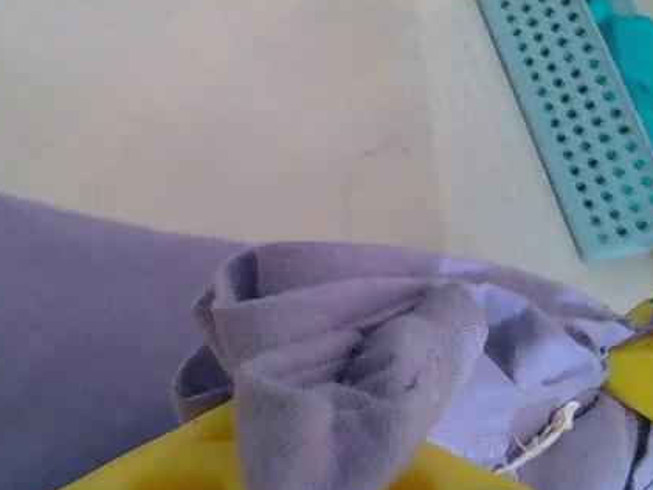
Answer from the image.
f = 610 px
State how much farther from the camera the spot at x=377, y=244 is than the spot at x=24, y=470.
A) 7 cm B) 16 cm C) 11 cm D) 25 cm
B)
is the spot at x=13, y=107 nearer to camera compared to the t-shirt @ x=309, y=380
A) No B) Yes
A)
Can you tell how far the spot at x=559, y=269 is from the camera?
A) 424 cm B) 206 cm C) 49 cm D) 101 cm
C)
